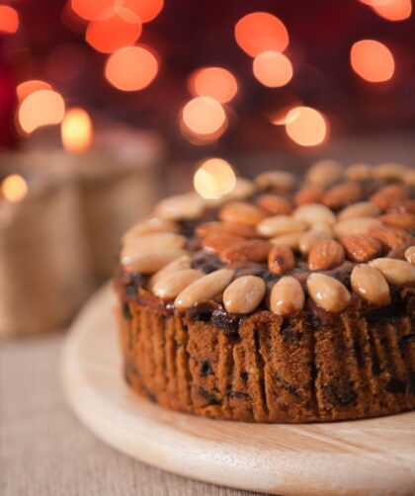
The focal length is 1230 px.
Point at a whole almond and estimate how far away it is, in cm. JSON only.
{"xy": [151, 261], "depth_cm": 42.8}
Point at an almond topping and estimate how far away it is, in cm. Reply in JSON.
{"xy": [205, 288], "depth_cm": 40.5}
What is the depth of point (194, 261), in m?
0.428
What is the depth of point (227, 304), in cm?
39.8
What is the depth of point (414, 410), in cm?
40.1
